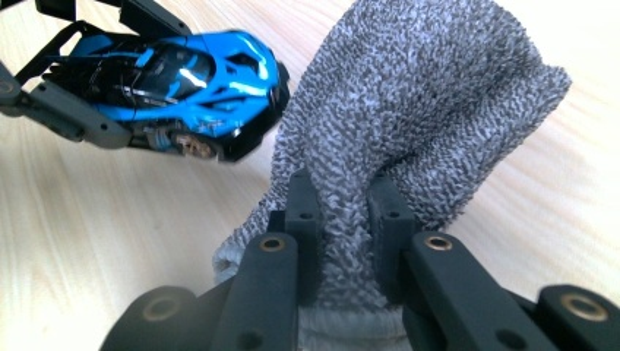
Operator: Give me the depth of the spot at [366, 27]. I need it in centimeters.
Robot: Roughly 10.6 centimeters.
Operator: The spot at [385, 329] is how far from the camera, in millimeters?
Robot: 82 millimeters.
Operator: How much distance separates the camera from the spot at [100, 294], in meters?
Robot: Approximately 0.192 meters.
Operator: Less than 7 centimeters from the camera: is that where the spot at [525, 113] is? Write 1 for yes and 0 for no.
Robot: 0
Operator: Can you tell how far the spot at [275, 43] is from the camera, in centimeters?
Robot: It's about 29.1 centimeters away.
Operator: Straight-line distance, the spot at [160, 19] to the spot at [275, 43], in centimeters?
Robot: It comes to 13.3 centimeters.
